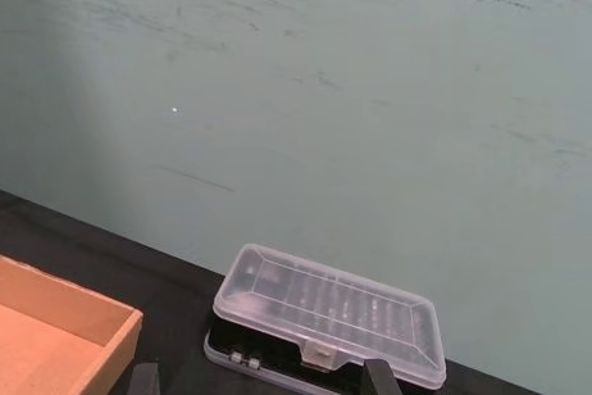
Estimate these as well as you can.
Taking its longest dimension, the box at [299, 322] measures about 15.5cm.
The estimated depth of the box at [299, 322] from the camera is 34.2cm.
